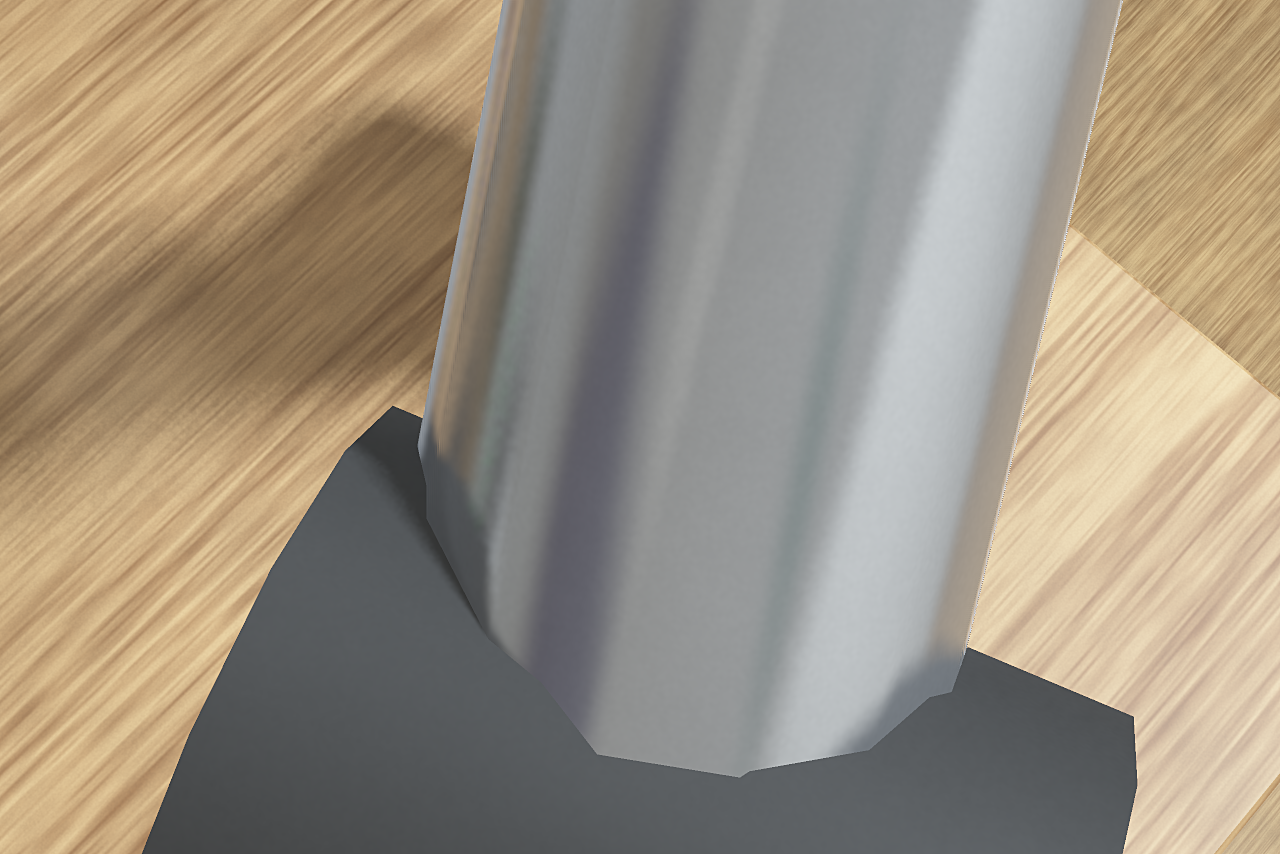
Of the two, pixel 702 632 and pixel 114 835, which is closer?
pixel 702 632

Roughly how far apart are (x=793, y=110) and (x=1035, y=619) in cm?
54.7

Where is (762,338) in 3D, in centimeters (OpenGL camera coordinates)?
(1.1, 0.8, -22.0)

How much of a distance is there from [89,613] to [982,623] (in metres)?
0.274

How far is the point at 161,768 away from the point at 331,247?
0.175 metres

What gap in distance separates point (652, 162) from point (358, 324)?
1.797ft

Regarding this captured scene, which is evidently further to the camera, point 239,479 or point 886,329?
point 239,479

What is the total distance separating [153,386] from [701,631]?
0.547 meters

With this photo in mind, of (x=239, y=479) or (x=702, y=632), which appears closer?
(x=702, y=632)

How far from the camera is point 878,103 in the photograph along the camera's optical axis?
216 millimetres

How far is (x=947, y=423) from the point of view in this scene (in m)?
0.228

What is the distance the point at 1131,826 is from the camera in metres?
0.726

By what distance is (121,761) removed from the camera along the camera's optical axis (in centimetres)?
70.9

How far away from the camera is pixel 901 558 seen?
0.754 ft

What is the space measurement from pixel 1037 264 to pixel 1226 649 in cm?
54.0

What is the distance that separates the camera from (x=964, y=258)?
0.735 ft

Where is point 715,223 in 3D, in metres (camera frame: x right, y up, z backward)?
(0.007, 0.019, -0.218)

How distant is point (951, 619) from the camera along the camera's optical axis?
0.787 feet

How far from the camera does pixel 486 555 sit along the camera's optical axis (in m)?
0.233

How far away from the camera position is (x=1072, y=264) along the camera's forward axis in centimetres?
78.7

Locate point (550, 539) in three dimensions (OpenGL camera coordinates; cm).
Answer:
(-0.9, -1.1, -22.8)
